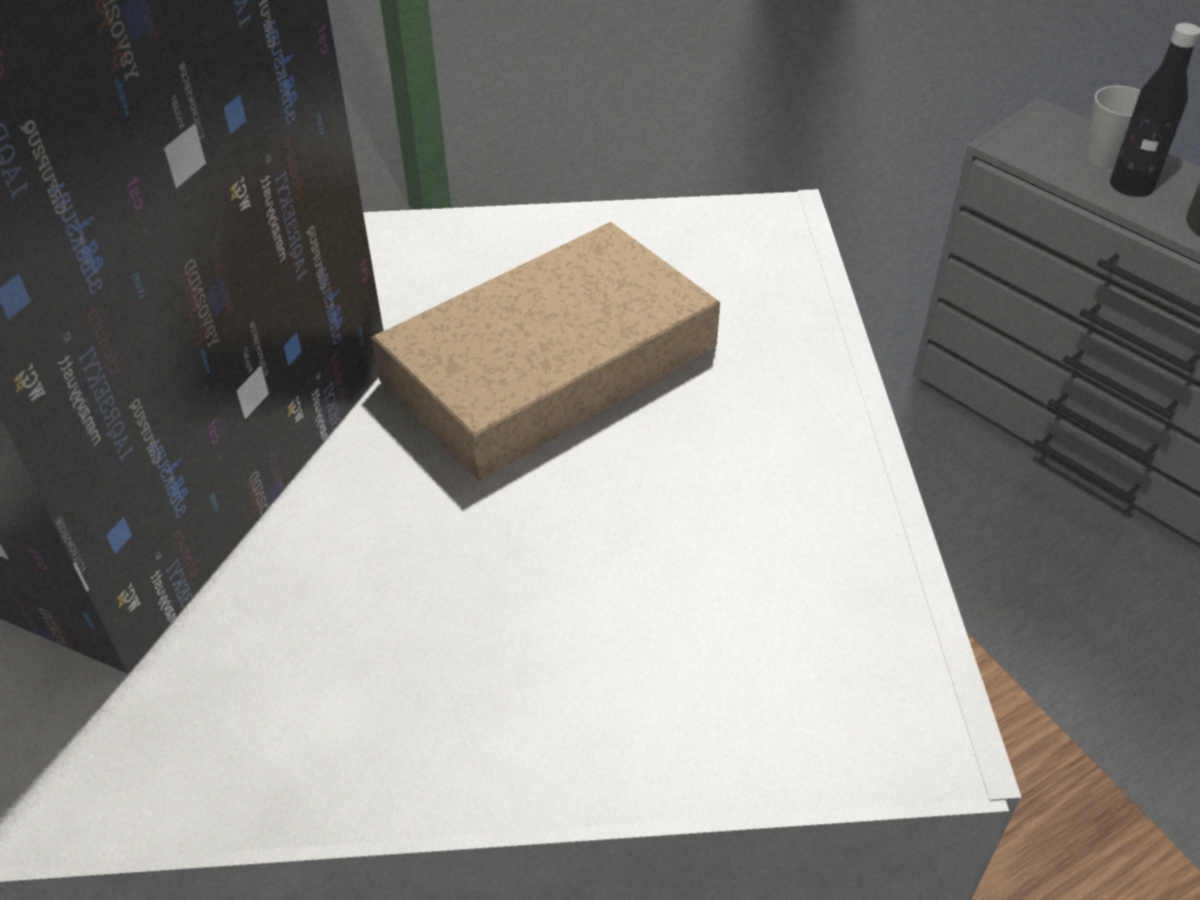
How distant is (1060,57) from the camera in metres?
2.86

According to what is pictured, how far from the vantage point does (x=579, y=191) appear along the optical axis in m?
2.50

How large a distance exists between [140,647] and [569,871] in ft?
0.48

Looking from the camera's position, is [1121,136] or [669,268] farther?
[1121,136]

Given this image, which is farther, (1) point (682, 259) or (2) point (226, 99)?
(1) point (682, 259)

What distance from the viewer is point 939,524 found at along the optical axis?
1.89m

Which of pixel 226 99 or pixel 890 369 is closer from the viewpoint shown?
pixel 226 99

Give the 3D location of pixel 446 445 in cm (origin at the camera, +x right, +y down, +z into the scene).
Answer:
(-5.4, -0.2, 43.8)

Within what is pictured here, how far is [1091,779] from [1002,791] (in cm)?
44.8

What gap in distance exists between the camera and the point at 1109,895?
694mm

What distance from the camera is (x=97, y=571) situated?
1.140 ft

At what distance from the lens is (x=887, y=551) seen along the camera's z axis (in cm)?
40.8

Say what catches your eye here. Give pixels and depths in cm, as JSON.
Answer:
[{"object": "box", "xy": [545, 346], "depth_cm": 44.3}]

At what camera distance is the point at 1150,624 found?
176.4cm

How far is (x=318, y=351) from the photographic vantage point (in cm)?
42.1

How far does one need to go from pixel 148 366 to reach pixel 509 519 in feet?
0.42

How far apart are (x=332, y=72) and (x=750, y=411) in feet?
0.61

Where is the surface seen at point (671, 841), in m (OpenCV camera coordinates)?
(0.020, 0.108, 0.343)
